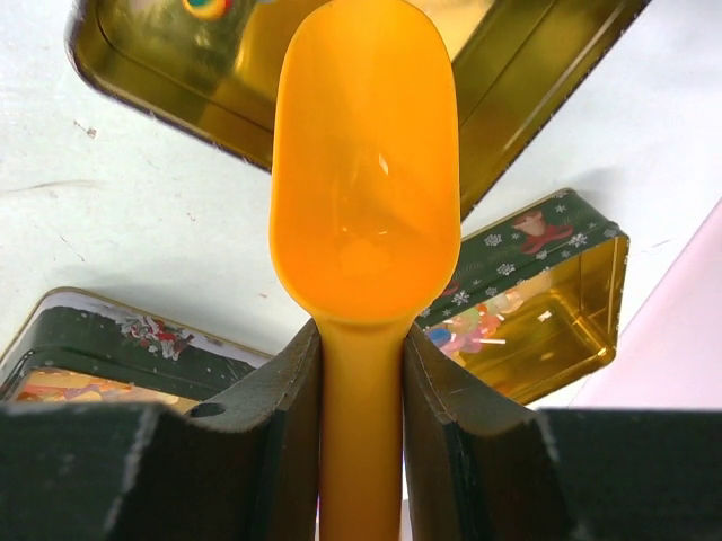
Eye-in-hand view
The surface at (511, 18) is at a depth of 20.5 centimeters.
As far as I can tell, the surface at (75, 134) is 19.4 centimeters from the camera.
Between the surface at (24, 267) and the surface at (534, 522), the nearer to the camera turns out to be the surface at (534, 522).
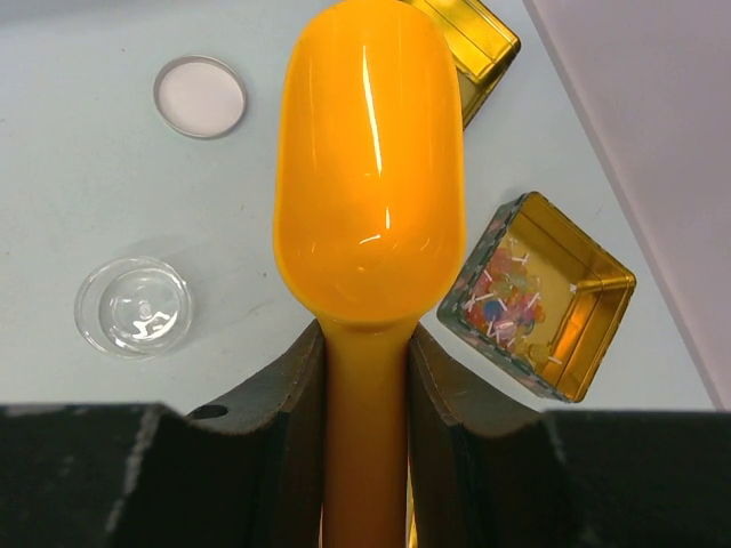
The surface at (522, 397) is at a depth of 50.1 centimeters.
As far as I can tell, the surface at (394, 190) is 12.5 centimeters from the camera.
Between the surface at (273, 391) and the surface at (420, 333), the nearer to the camera turns out to be the surface at (273, 391).
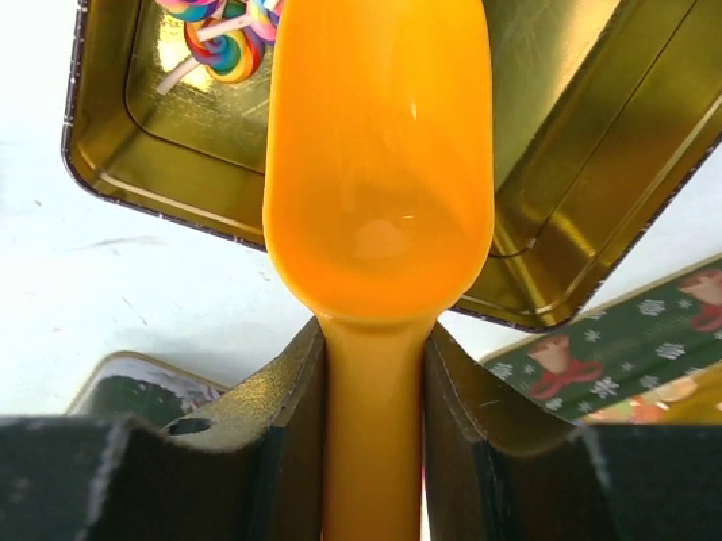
The surface at (622, 480) is at a depth of 3.2 centimeters.
As far as I can tell, the surface at (306, 438) is 9.5 centimeters from the camera.
Between the surface at (465, 405) and the surface at (288, 238), the nearer to the camera turns out to be the surface at (465, 405).
